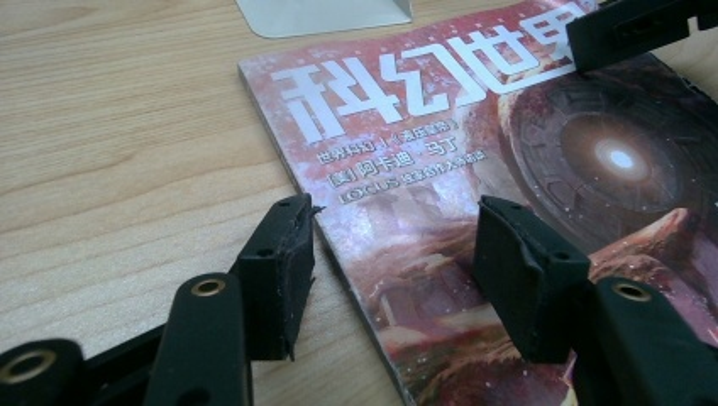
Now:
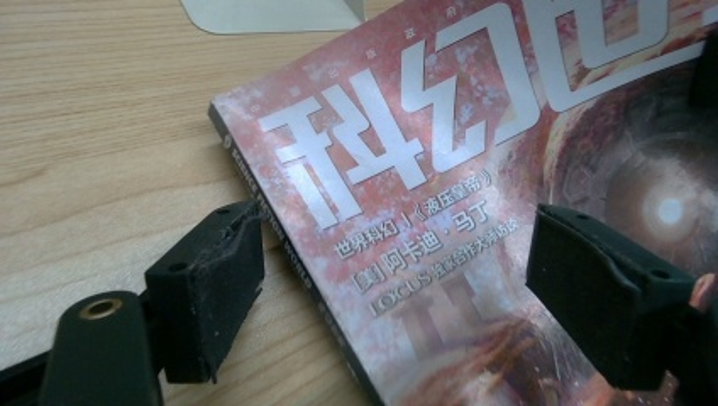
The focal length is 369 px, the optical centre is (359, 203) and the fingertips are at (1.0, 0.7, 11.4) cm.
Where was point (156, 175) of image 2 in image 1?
[217, 158]
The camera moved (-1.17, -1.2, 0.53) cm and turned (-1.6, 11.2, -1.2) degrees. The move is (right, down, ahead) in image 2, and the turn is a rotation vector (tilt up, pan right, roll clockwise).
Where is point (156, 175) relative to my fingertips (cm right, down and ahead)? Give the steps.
Match in image 1: (217, 158)
Lens distortion: small
With the camera's turn undone = (217, 158) rotated by (1.6, -11.2, 1.2) degrees = (127, 138)
Parallax in y = 138 − 175 = -37 px
Pixels from centre = 138 − 203 = -65 px
Depth = (focal length × move down − pixels from centre × move ahead) / parallax = (369 × (-1.2) − (-65) × 0.53) / (-37) = (-442.8 − (-34.45)) / (-37) = -408.35 / (-37) = 11.0 cm
Right of the camera = (x − centre x) × depth / focal length = (156 − 359) × 11.0 / 369 = -6.1 cm
Down from the camera = (y − centre y) × depth / focal length = (175 − 203) × 11.0 / 369 = -0.8 cm
Offset = (right, down, depth) − fingertips = (-6.1, -0.8, 11.0) − (1.0, 0.7, 11.4) = (-7.1, -1.5, -0.4) cm
Between the fingers? no
